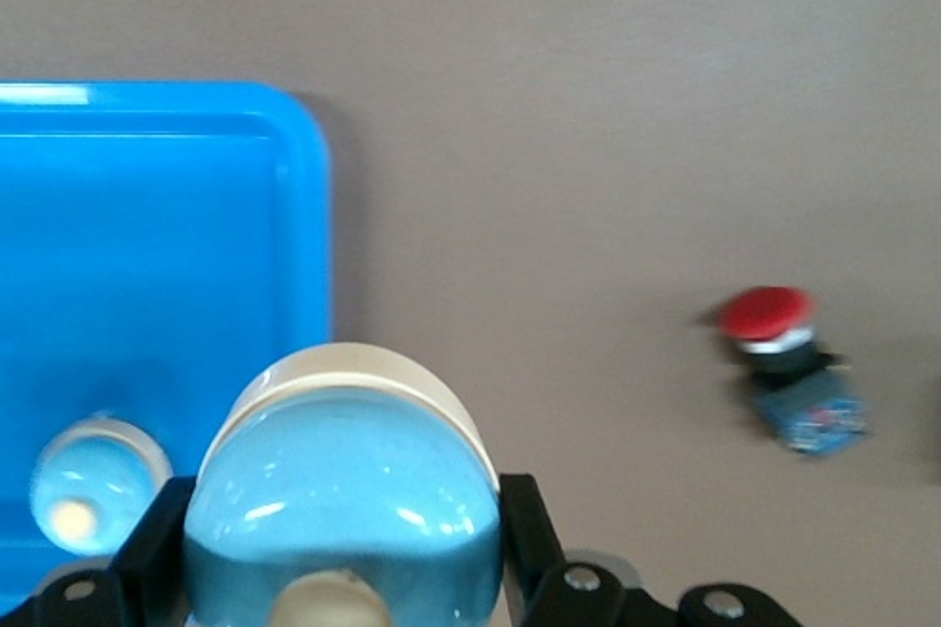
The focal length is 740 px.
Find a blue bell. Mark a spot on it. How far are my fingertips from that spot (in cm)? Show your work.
Where the fingertips would meet: at (349, 506), depth ≈ 16.4 cm
Blue bell: at (341, 536), depth ≈ 11.6 cm
Forward = object depth − fingertip depth = 11.6 − 16.4 = -4.8 cm
Right of the fingertips ≈ 0.2 cm
Down from the fingertips ≈ -1.2 cm
Distance = √(forward² + right² + down²) = √((-4.8)² + 0.2² + (-1.2)²) = 5.0 cm
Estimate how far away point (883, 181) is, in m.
0.354
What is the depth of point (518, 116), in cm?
35.1
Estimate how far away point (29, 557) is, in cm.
38.0
